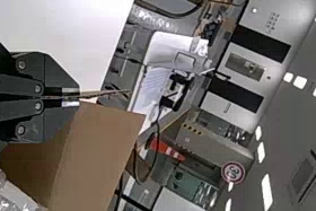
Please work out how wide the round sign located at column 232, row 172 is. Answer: 0.44 metres
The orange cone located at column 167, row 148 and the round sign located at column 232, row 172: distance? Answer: 1.38 metres
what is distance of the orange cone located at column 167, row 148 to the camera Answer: 4.94 metres
